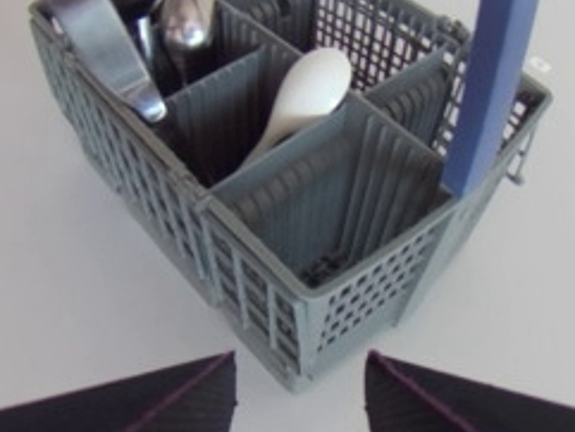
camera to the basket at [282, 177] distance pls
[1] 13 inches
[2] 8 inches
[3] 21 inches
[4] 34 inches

2

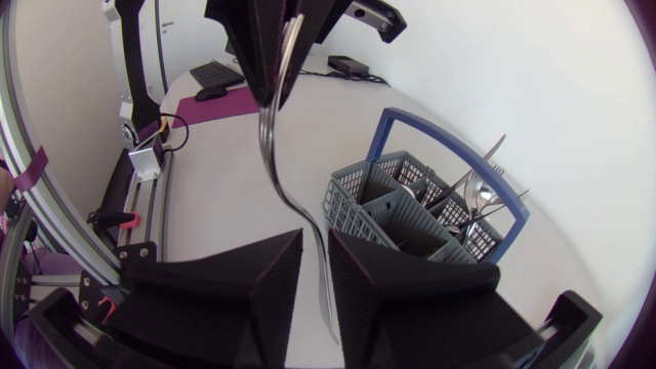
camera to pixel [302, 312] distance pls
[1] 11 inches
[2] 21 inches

1

